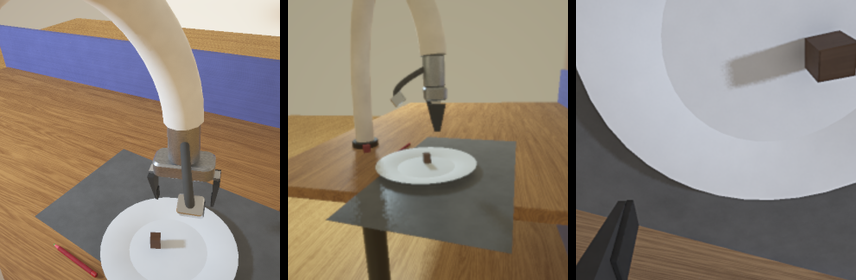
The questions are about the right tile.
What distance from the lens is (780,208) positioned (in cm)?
26.8

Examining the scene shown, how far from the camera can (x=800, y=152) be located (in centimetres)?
21.7

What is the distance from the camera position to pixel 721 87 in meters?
0.185

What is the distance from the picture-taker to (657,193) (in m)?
0.253

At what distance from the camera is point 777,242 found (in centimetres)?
30.1

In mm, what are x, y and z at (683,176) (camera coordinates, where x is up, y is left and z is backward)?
(-31, 28, -220)

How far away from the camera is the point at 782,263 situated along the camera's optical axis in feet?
1.071

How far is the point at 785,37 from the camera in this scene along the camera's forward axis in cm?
16.8

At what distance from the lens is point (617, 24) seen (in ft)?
0.496

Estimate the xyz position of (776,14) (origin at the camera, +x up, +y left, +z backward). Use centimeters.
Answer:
(7.4, -3.5, -16.0)

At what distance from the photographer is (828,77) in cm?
15.6
